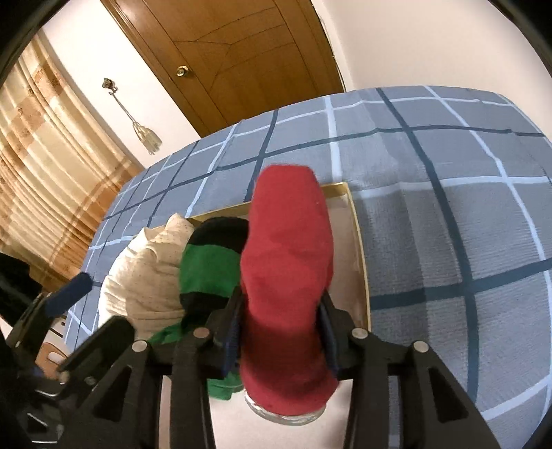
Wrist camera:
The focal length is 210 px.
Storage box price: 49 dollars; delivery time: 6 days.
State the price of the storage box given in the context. The storage box costs 49 dollars.
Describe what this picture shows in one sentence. A black gripper is at a rolled red cloth over an open box that also holds green-and-black and cream fabric bundles, on a blue plaid bedspread with a brown wooden door behind.
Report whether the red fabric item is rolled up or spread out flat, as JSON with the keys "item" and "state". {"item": "red fabric item", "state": "rolled up"}
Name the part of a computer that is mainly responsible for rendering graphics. The graphics processing unit (GPU)
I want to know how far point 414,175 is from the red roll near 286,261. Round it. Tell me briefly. That's roughly 16 centimetres.
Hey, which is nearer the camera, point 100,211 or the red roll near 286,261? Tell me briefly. The red roll near 286,261 is the nearer one.
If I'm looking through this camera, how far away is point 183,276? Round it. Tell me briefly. Roughly 14 centimetres.
